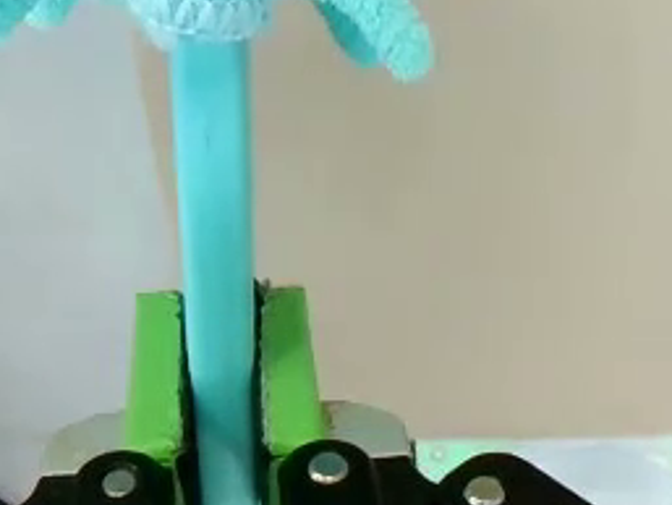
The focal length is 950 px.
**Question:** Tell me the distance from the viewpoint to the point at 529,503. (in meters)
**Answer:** approx. 0.106 m

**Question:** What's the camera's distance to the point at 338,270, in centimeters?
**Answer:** approx. 43.5 cm

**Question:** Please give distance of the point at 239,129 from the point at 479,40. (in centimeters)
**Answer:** approx. 27.8 cm

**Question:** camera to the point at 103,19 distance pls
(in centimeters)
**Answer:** approx. 133.5 cm

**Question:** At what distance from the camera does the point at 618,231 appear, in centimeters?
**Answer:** approx. 40.0 cm

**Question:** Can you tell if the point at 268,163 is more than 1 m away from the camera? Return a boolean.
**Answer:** false

